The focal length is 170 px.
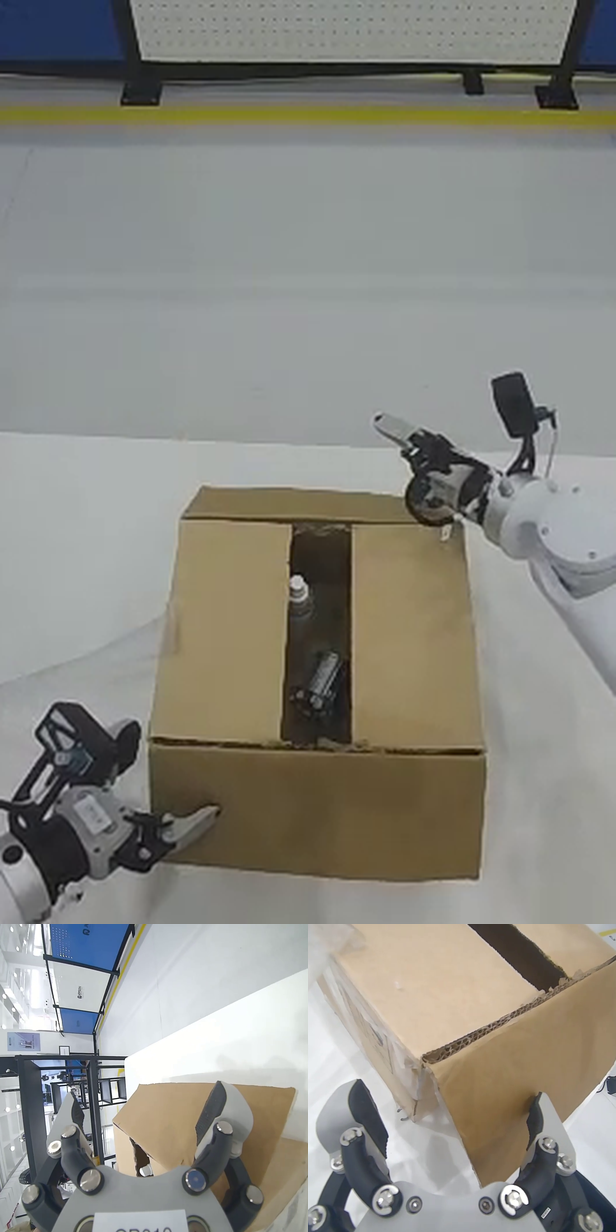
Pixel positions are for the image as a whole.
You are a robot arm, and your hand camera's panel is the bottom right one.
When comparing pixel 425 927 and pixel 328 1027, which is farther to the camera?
pixel 328 1027

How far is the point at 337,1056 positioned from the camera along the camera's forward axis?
22.1 centimetres

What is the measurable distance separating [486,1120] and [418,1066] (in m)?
0.057

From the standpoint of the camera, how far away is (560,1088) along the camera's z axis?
154 millimetres

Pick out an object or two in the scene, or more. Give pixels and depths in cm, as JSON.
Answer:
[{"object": "box", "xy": [468, 985], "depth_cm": 10.5}]

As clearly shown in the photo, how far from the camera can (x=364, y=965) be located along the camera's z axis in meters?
0.089

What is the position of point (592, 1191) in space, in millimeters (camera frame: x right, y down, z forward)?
(404, 352, 510)

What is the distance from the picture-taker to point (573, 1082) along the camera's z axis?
169 mm

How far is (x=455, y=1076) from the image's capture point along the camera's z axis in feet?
0.271

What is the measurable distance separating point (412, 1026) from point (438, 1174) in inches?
7.28

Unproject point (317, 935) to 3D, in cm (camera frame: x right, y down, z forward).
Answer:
(-7.8, -7.8, 8.3)

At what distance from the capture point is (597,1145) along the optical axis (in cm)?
106.1

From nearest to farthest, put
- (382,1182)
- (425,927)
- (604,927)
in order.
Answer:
(382,1182) → (425,927) → (604,927)

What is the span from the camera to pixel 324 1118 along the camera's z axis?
7.8 centimetres

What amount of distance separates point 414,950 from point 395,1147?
7.74 inches

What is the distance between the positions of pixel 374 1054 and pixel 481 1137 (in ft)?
0.378

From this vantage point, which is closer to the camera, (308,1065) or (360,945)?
(360,945)

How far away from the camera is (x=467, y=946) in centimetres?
12.1
